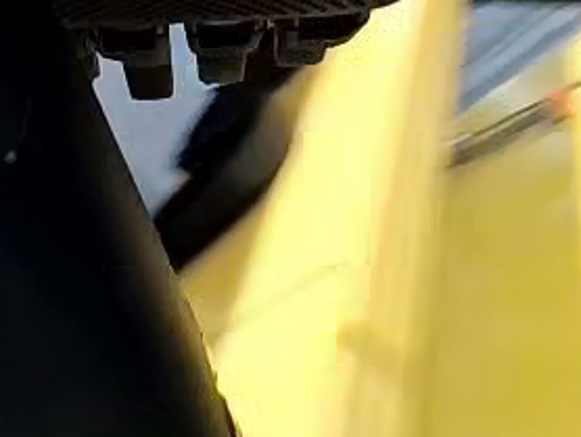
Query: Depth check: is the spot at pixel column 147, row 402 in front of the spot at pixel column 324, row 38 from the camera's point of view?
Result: Yes.
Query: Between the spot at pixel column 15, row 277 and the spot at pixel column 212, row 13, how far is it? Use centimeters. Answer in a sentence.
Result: They're about 4 cm apart.
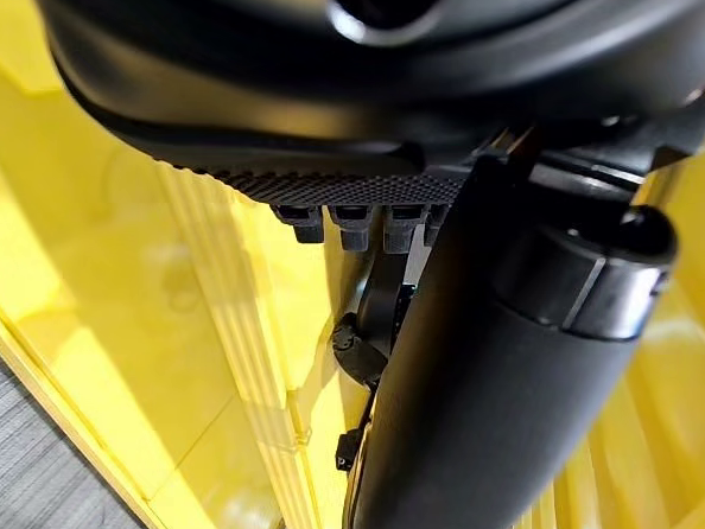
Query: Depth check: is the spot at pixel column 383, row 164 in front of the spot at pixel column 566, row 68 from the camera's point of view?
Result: No.
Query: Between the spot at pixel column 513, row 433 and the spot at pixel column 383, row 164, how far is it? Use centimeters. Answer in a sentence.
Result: They're about 6 cm apart.
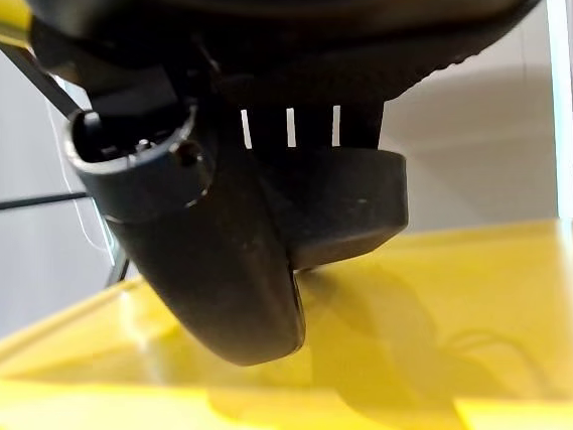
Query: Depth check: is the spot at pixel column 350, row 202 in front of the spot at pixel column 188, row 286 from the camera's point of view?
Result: No.
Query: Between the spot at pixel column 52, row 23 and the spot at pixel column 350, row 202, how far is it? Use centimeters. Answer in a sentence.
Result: They're about 7 cm apart.
